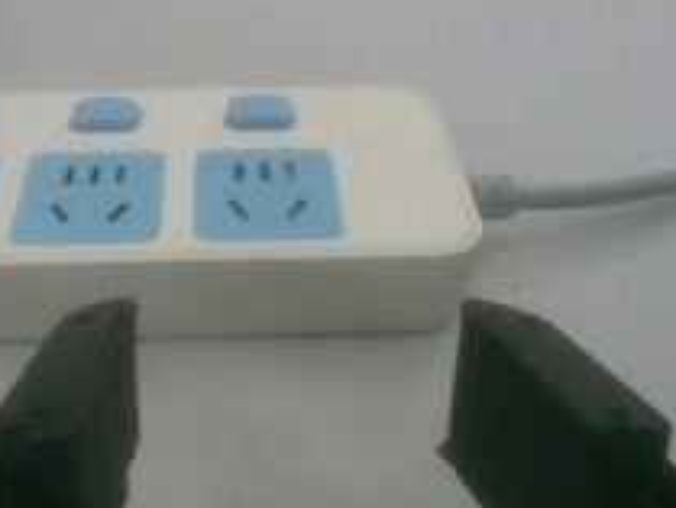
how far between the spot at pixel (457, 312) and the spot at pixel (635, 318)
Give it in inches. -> 2 inches
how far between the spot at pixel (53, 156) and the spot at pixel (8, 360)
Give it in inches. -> 2 inches
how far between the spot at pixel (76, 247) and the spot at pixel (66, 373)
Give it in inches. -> 3 inches
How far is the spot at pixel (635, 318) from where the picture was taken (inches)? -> 8 inches
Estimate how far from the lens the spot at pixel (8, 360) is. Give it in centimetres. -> 16 centimetres
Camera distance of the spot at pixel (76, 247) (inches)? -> 6 inches
